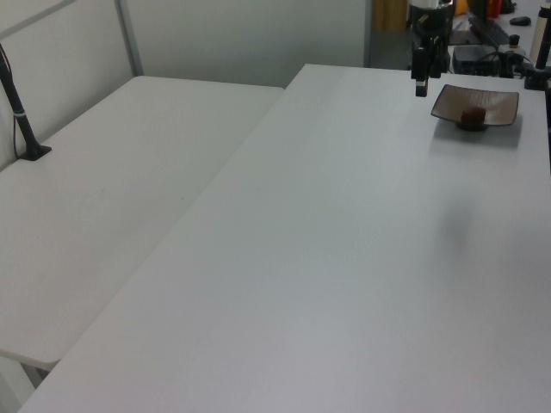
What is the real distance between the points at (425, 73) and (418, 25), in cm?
9.0
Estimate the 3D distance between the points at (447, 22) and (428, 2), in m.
0.059
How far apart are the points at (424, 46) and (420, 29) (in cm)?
3.2
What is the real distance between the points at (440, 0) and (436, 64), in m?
0.175
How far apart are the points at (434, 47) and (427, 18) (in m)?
0.062
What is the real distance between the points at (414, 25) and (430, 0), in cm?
6.3
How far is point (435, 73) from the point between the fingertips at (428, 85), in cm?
4.4
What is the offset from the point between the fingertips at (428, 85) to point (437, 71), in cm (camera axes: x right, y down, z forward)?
2.5, -3.3, 1.8
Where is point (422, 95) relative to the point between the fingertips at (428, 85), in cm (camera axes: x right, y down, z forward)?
-2.2, 2.7, -3.5
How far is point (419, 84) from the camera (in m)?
1.035
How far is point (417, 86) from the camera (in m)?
1.038
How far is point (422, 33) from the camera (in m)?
0.994
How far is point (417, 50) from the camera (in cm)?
98.7
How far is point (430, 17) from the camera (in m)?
0.970
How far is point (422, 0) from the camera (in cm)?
95.2
